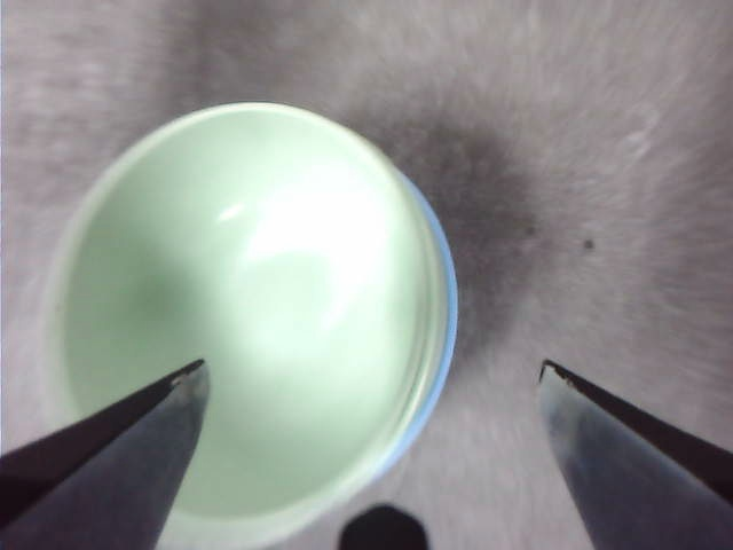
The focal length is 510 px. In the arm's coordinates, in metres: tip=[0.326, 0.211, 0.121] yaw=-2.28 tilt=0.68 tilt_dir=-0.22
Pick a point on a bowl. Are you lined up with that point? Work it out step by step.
Bowl: at (318, 358)
Where the gripper would land, going straight down: (423, 395)
Offset right in the image: about -0.047 m
Offset up in the image: about 0.013 m
Image right, in the arm's axes = (cos(yaw), sin(yaw)) = (cos(-2.28), sin(-2.28)) = (-0.651, -0.759)
Image up, in the arm's axes = (-sin(yaw), cos(yaw)) = (0.759, -0.651)
Move = offset right * image right + offset up * image up = -0.047 * (-0.651, -0.759) + 0.013 * (0.759, -0.651) = (0.040, 0.027) m
New position = tip + move = (0.326, 0.211) + (0.040, 0.027) = (0.366, 0.238) m
Distance to move = sqrt(0.040^2 + 0.027^2) = 0.048 m
Lined up (within 0.02 m)? 0.048 >= 0.02, so no
